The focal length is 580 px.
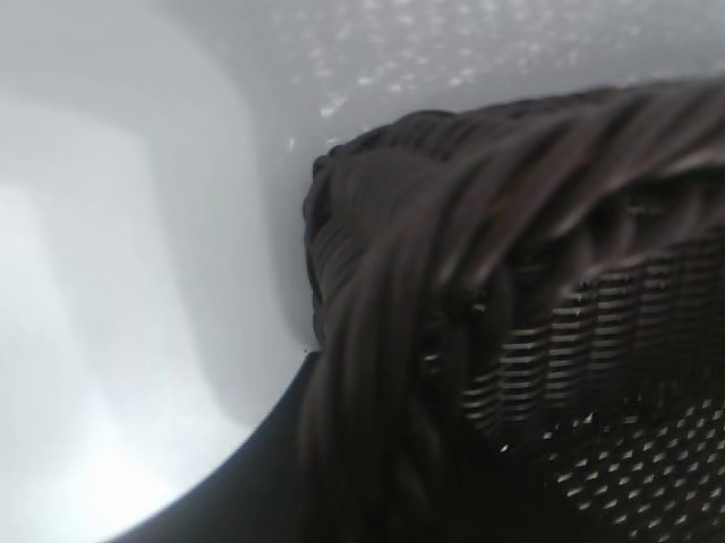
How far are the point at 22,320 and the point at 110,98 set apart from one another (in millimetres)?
66

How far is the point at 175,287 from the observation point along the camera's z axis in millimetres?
175

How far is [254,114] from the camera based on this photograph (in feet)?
0.540

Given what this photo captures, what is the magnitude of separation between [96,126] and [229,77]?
0.036m

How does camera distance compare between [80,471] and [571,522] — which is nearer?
[571,522]

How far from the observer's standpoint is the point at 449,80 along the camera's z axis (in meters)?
0.182

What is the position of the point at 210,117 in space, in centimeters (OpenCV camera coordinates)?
(-4.4, -3.8, 16.1)

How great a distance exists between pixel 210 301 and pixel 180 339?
0.050 feet

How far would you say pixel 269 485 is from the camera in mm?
72

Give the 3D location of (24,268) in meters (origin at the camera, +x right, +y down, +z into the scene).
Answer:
(-0.092, 0.003, 0.157)

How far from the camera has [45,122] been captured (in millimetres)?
147

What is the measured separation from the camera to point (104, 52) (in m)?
0.146

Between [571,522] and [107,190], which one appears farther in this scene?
[107,190]

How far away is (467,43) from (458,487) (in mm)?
144

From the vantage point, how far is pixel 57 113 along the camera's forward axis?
0.483ft

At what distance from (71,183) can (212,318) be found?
56 millimetres

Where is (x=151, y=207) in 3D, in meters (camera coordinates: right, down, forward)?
(-0.061, -0.014, 0.164)

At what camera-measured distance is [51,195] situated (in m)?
0.153

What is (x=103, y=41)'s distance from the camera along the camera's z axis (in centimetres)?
14.5

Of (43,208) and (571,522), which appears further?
(43,208)

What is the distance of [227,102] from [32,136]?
4.9cm
